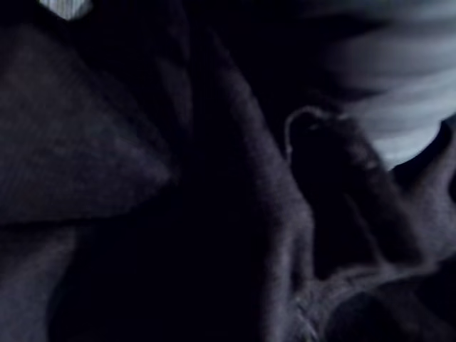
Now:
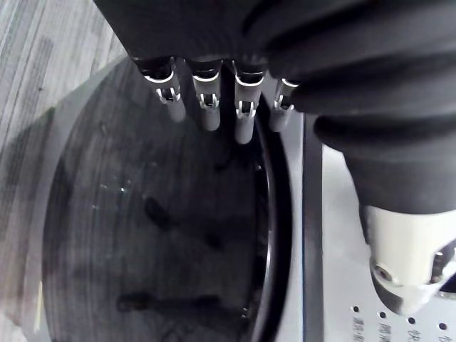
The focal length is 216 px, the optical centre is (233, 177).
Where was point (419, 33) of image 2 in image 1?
moved
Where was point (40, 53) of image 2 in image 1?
out of view
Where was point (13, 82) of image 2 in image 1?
out of view
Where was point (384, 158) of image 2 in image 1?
on the gripper
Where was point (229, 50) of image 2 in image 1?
moved
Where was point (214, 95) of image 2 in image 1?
out of view
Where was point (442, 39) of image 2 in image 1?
moved
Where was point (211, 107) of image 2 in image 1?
out of view
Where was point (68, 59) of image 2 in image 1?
out of view
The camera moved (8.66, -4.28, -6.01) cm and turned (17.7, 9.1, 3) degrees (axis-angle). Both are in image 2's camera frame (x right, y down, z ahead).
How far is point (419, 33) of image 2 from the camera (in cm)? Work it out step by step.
Match in image 1: it moved, so can't triangulate
Depth by eye ≈ 3.7 cm
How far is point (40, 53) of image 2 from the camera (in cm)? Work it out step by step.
Match in image 1: out of view, so can't triangulate
Depth by eye ≈ 57.7 cm
